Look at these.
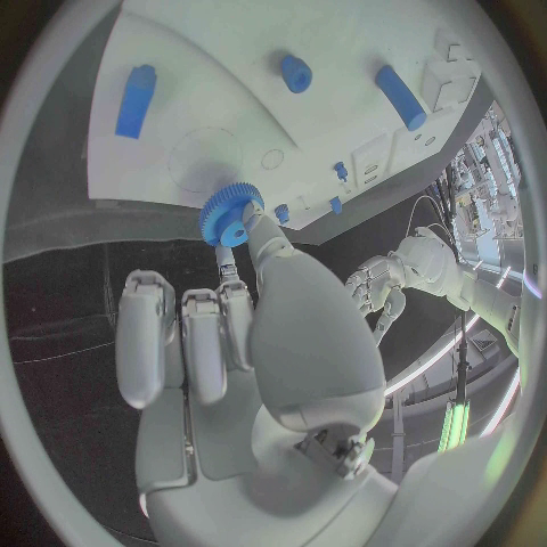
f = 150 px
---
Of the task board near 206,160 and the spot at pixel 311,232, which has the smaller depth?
task board near 206,160
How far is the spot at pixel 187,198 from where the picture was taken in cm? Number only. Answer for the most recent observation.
13.8
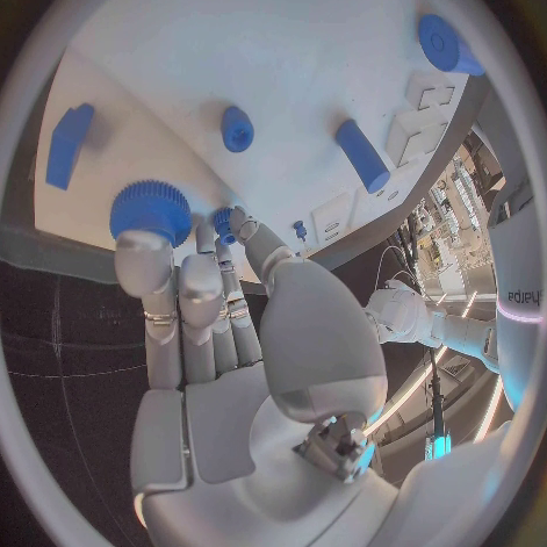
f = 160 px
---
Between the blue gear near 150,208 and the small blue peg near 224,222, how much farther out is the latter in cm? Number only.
4.5
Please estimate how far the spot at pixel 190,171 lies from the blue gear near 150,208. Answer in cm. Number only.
3.2
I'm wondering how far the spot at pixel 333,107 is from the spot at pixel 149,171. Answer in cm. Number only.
11.2
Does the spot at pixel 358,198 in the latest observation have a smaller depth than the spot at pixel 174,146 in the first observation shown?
no
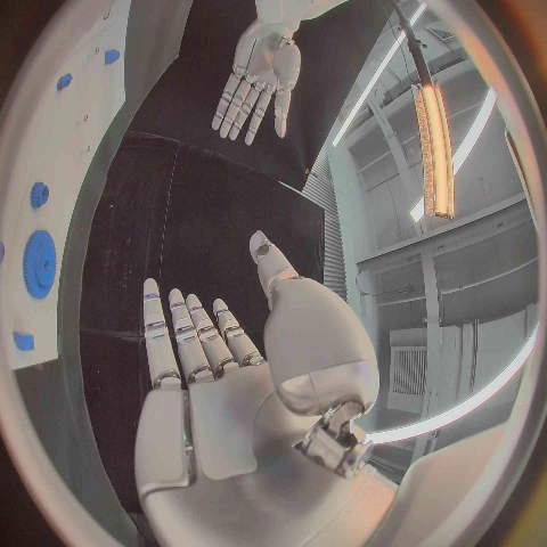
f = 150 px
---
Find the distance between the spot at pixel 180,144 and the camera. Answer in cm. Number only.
61.5
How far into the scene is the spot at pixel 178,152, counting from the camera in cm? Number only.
61.0
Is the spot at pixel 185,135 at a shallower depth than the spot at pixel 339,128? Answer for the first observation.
yes
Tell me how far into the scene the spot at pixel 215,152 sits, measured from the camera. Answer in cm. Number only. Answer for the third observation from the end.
10.4
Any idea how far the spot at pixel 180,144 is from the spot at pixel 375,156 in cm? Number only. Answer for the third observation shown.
275.0
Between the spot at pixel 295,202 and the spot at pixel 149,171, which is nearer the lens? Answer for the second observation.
spot at pixel 149,171
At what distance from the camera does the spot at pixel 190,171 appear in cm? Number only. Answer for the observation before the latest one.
8.4
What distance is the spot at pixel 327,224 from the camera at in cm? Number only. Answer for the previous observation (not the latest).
21.8
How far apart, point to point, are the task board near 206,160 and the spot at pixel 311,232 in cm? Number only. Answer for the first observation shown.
40.9
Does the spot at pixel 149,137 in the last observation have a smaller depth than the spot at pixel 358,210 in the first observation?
no
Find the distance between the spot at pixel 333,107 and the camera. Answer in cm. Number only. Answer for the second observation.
6.6
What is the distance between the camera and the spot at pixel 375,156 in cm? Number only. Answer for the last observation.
188.6
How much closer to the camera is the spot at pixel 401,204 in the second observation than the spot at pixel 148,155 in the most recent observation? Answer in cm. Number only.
25.8
